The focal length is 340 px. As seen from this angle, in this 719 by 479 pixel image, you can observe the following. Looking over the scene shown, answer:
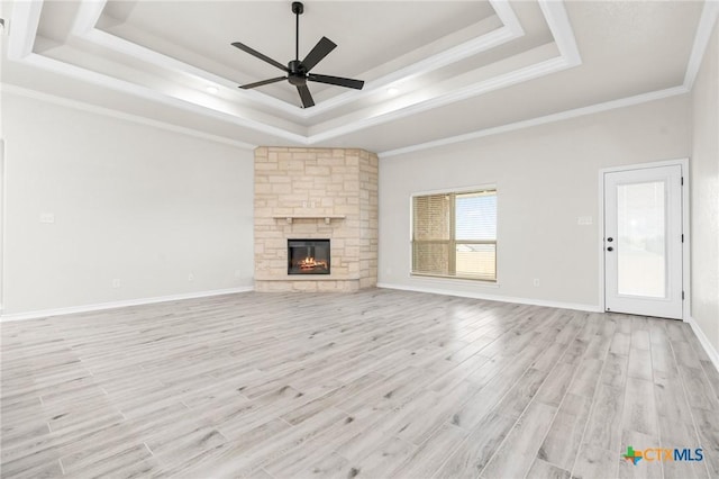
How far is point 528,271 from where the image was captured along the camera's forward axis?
5.20m

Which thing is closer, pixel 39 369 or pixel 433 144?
pixel 39 369

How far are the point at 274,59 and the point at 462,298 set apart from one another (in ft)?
14.7

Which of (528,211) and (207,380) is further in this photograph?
(528,211)

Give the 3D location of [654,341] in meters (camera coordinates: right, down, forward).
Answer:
(2.84, 0.98, 3.26)

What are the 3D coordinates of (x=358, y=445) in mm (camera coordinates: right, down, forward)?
(-3, 982, 1613)

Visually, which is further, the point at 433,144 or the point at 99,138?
the point at 433,144

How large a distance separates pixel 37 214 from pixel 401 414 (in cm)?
509

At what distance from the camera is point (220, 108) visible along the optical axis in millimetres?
5055

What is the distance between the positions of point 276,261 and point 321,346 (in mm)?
3671

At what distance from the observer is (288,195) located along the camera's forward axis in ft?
21.3

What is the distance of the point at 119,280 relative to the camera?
4.95m

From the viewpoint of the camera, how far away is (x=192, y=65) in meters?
4.30

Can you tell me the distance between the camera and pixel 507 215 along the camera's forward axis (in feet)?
17.9

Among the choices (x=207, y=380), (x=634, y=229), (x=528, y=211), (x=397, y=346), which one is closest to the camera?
(x=207, y=380)

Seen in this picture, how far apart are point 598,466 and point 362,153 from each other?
19.6ft

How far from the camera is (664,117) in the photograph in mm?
4160

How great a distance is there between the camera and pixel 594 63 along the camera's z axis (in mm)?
3521

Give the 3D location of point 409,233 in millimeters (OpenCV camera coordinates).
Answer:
(990, -122, 6711)

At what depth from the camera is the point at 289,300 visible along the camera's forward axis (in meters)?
5.45

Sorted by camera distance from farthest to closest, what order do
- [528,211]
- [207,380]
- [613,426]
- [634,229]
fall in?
1. [528,211]
2. [634,229]
3. [207,380]
4. [613,426]

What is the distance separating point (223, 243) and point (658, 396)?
600 centimetres

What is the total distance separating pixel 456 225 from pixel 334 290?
8.54 feet
